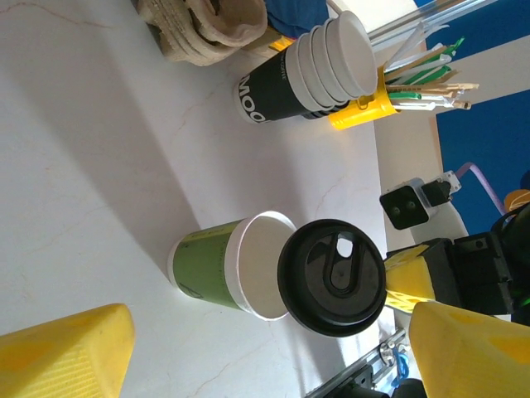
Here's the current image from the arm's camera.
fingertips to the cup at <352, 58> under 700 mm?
yes
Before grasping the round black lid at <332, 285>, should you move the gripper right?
yes
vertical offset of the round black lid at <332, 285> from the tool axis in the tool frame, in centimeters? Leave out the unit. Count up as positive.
-8.8
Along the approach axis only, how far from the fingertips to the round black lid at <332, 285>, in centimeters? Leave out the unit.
11.8
